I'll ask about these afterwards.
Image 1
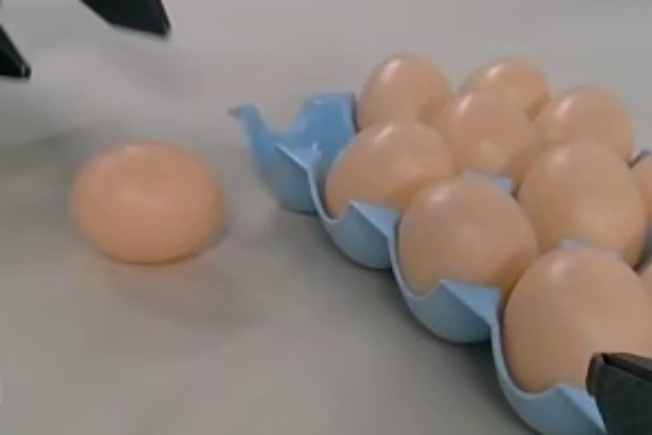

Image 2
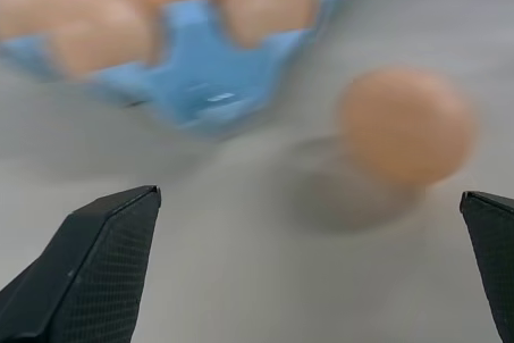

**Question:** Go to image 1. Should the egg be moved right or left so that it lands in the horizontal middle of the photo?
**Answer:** right

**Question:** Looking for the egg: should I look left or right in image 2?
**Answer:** right

